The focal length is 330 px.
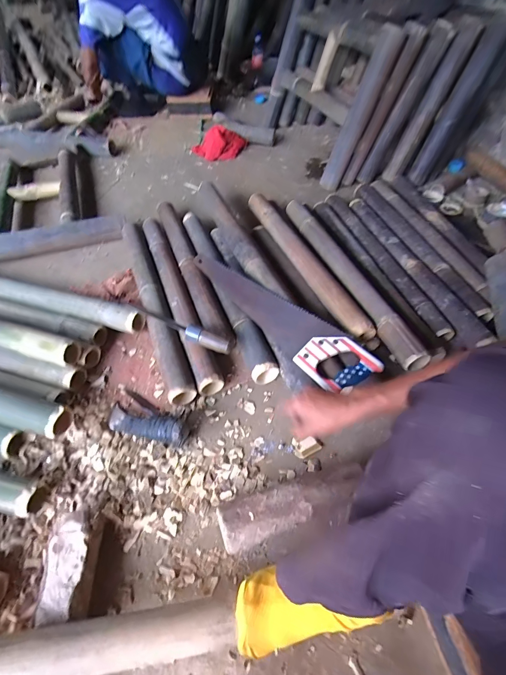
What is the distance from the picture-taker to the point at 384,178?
3.915 ft

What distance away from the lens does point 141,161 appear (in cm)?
139.0

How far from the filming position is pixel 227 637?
0.429 m

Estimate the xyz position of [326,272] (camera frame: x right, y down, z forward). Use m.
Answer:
(0.181, -0.158, 0.799)

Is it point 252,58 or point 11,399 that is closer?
point 11,399

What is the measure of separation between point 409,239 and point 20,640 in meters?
1.106

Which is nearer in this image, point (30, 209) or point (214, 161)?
point (30, 209)

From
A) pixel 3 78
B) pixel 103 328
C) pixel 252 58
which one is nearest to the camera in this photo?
pixel 103 328

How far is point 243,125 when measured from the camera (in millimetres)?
1473

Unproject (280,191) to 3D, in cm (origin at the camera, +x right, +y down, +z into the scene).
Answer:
(10.2, -54.5, 121.9)

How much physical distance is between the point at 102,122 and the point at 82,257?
3.347 ft

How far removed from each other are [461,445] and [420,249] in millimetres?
878

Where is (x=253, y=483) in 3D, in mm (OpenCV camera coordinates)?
(0, 273, 608)

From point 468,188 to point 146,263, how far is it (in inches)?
41.41

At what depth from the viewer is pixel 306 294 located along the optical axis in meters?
0.821

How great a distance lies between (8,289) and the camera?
0.833 m

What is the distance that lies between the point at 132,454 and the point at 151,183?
1120 mm

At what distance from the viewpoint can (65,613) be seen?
0.450 metres

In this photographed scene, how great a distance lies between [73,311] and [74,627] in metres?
0.612

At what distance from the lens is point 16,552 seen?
20.96 inches

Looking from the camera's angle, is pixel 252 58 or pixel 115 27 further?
pixel 252 58

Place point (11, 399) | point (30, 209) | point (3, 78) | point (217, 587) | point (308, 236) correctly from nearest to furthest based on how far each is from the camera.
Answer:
point (217, 587), point (11, 399), point (308, 236), point (30, 209), point (3, 78)

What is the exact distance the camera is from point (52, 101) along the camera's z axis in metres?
1.715
